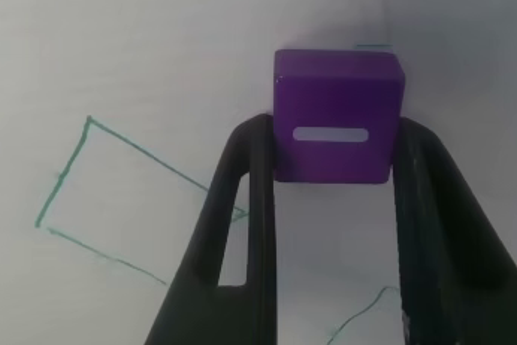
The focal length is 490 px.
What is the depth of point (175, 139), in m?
0.13
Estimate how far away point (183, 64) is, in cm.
12.2
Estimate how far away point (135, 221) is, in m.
0.15
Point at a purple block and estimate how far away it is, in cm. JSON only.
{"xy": [338, 85], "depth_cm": 10.8}
